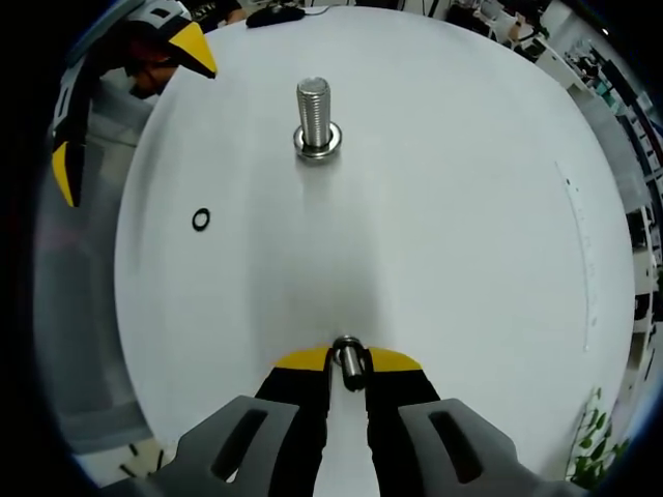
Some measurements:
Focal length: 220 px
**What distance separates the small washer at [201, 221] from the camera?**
I'd estimate 15 cm.

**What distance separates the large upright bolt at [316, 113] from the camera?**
I'd estimate 11 cm.

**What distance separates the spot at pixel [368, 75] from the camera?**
I'd estimate 18 cm.

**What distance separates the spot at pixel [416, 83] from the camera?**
I'd estimate 18 cm.

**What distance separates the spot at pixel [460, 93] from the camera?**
I'd estimate 18 cm.

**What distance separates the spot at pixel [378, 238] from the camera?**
I'd estimate 15 cm.

